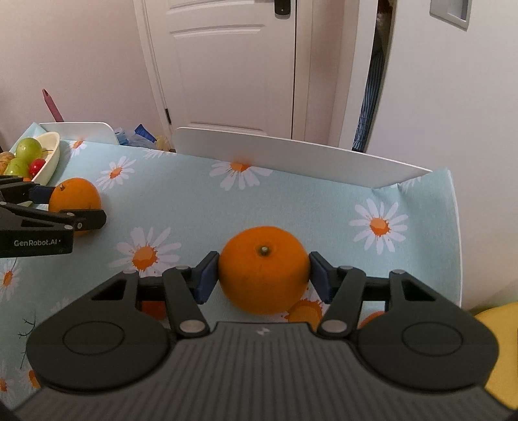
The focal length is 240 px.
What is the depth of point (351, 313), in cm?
6.1
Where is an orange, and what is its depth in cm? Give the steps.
Location: (263, 266)
Edge pixels: (218, 271), (309, 268)
Span in pixels = √((309 − 218)² + (271 − 268)²) = 91 px
True span ≈ 4.9 cm
Distance from the camera = focal length × true span ÷ span in pixels = 240 × 4.9 ÷ 91 = 12.9 cm
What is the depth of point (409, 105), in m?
0.210
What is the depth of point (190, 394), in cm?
3.2
